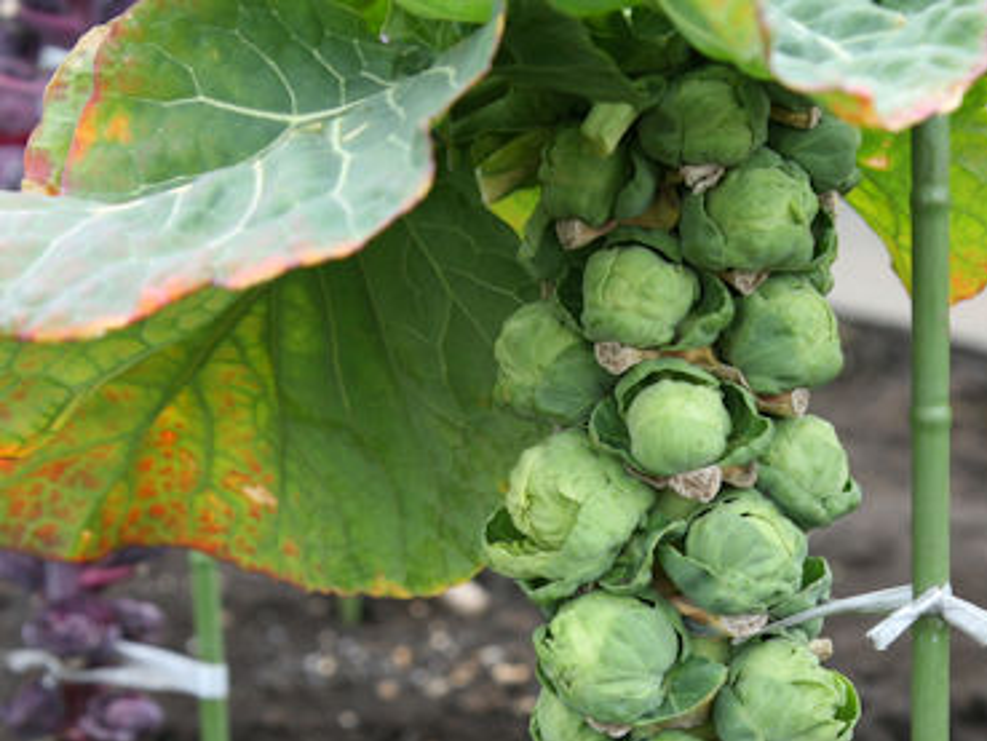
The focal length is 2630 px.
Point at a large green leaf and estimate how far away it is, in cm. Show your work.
Position in the image: (966, 188)
Edges: (950, 116), (974, 295)
Size in the image = √((974 − 950)² + (295 − 116)²) = 181 px
Physical size ≈ 4.9 cm
Depth = focal length × physical size / size in the image = 2630 × 4.9 / 181 = 71.2 cm
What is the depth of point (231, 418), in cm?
69.9
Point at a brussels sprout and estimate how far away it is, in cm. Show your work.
Position in the image: (678, 418)
Edges: (595, 413), (769, 426)
Size in the image = √((769 − 595)² + (426 − 413)²) = 174 px
Physical size ≈ 3.8 cm
Depth = focal length × physical size / size in the image = 2630 × 3.8 / 174 = 57.4 cm
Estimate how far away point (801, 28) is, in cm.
53.6
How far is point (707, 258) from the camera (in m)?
0.579
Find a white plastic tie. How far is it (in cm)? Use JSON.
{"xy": [905, 613], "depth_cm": 61.3}
